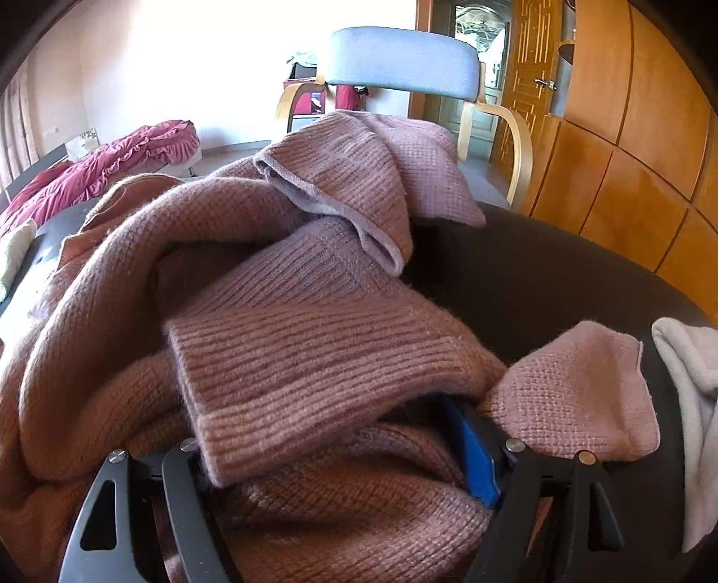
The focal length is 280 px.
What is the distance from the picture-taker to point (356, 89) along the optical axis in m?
1.492

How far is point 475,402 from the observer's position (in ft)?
0.330

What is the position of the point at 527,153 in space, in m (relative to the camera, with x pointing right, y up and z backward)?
(0.355, 0.334, -0.419)

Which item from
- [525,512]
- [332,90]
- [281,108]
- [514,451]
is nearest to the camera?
[525,512]

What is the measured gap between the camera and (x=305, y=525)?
0.216 ft

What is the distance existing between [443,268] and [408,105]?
7.621ft

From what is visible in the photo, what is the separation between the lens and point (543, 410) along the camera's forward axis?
0.082 m

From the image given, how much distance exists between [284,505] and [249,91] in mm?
2668

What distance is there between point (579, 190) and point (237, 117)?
2.549 meters

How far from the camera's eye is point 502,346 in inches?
6.98

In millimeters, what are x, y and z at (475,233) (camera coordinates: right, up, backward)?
(125, 85, -262)

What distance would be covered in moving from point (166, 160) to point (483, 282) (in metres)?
1.912

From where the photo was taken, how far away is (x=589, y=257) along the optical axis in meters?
0.262

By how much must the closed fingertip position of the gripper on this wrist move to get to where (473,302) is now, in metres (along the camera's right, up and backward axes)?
(0.091, 0.046, -0.073)

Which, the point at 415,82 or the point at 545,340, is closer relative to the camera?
the point at 545,340

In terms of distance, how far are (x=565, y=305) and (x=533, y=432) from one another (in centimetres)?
19.0

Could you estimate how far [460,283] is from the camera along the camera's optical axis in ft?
0.704

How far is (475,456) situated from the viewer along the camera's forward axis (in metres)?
0.078

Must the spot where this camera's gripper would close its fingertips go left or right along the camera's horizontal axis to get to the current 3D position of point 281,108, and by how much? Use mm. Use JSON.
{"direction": "left", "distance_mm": 157}

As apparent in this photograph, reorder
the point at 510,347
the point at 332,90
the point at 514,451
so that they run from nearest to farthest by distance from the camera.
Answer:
the point at 514,451, the point at 510,347, the point at 332,90

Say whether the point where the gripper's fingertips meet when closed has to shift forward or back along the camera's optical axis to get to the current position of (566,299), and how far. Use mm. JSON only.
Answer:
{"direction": "forward", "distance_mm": 82}

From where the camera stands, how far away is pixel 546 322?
0.192 metres

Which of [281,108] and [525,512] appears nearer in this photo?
[525,512]

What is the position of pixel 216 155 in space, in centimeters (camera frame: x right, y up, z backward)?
(-123.7, 142.9, -196.7)

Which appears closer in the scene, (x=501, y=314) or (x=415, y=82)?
(x=501, y=314)

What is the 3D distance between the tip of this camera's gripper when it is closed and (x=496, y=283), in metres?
0.163

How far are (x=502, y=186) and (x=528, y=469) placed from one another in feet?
7.174
